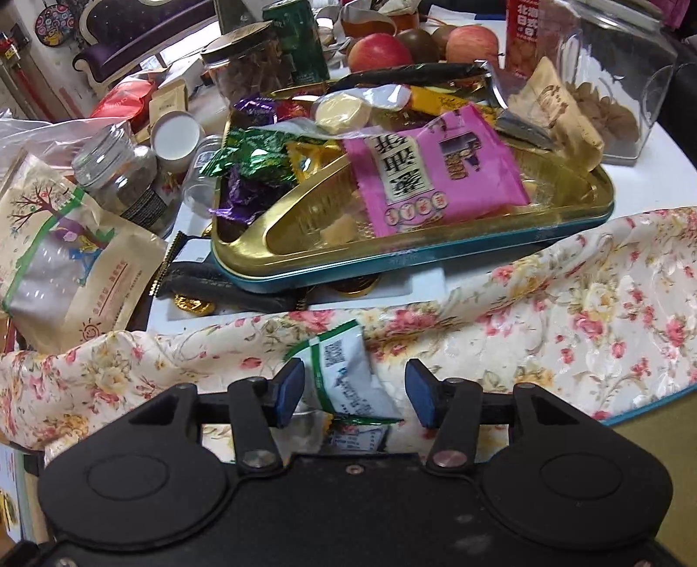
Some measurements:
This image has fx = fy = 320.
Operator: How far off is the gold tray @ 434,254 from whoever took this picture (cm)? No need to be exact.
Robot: Maybe 18 centimeters.
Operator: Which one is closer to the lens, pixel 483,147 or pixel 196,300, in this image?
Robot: Going with pixel 483,147.
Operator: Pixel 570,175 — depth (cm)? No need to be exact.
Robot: Pixel 570,175 sits about 19 centimeters away.
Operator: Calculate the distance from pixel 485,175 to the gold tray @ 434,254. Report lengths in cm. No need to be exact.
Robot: approx 6 centimeters
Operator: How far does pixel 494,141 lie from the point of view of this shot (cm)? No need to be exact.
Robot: Maybe 18 centimeters.
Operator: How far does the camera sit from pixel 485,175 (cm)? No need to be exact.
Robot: 18 centimeters from the camera.
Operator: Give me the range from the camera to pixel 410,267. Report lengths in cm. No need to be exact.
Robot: The camera is 20 centimeters from pixel 410,267.
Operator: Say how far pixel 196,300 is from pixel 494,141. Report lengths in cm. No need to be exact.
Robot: Close to 23 centimeters.
